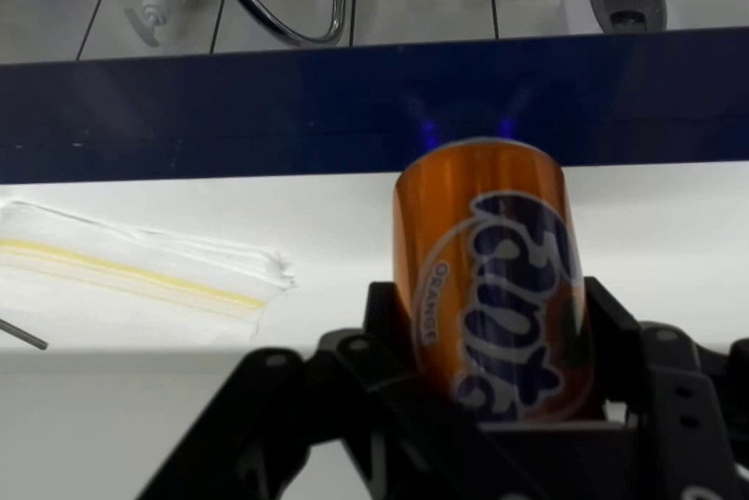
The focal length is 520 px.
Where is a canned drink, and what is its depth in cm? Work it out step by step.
Position in the image: (489, 279)
Endpoints: (398, 299), (581, 272)
Apparent size = √((581 − 398)² + (299 − 272)²) = 185 px
Real size ≈ 5.0 cm
Distance = focal length × real size / apparent size = 520 × 5.0 / 185 = 14.1 cm
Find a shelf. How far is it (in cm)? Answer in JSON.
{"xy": [710, 244], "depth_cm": 26.3}
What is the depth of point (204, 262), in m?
0.286
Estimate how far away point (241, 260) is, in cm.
28.4
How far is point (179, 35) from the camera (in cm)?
77.1
